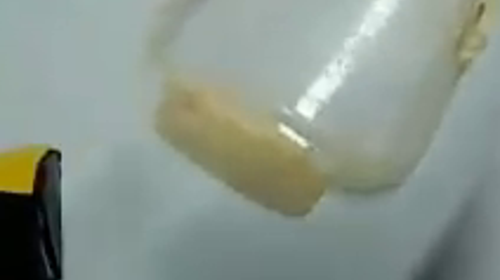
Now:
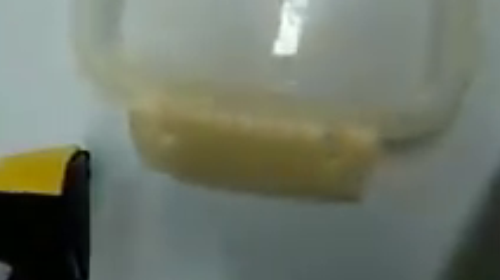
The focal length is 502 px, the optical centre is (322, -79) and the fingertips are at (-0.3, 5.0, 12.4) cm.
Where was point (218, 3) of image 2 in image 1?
[263, 50]
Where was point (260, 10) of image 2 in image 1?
[291, 60]
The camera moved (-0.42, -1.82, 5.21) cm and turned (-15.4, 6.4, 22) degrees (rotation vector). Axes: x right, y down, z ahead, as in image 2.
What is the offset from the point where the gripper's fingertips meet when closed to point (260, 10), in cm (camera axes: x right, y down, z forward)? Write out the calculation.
Match in image 1: (291, 60)
Lens distortion: small
With the camera's turn undone = (291, 60) rotated by (15.4, -6.4, -22) degrees = (265, -63)
Shift in y = -63 - 10 = -73 px
Pixels from centre = -63 - (-79) = 16 px
Depth = (focal length · move down - pixels from centre · move ahead) / shift = (502 · (-1.82) - 16 · 5.21) / (-73) = (-913.64 - 83.36) / (-73) = -997 / (-73) = 13.7 cm
Right of the camera = (x - centre x) · depth / focal length = (260 - 322) · 13.7 / 502 = -1.7 cm
Down from the camera = (y - centre y) · depth / focal length = (10 - (-79)) · 13.7 / 502 = 2.4 cm
From the fingertips = (right, down, depth) - fingertips = (-1.7, 2.4, 13.7) - (-0.3, 5.0, 12.4) = (-1.4, -2.6, 1.3) cm
If I closed now, would that point be between the fingertips? no
